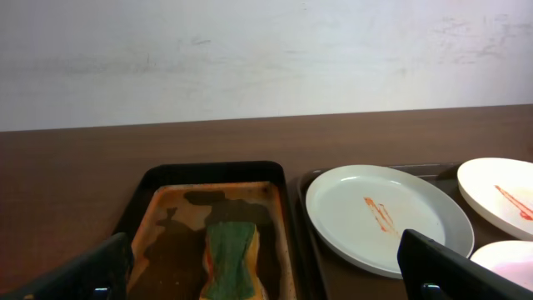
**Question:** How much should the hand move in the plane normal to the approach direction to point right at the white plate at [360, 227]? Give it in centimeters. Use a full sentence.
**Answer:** Aligning the claw with the white plate at [360, 227] in the gripper frame takes 11.4 cm to the right and 15.7 cm down.

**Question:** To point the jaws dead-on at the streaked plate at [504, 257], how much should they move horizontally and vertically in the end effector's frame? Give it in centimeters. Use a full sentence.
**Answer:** Aligning the claw with the streaked plate at [504, 257] in gripper coordinates takes 24.6 cm to the right and 14.8 cm down.

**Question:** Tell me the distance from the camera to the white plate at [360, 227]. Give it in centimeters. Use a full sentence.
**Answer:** From where the picture was taken, the white plate at [360, 227] is about 32.9 cm away.

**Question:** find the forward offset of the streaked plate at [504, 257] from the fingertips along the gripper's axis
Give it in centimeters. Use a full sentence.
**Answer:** Moving straight along its axis, the tool tip reaches the level of the streaked plate at [504, 257] after 13.1 cm.

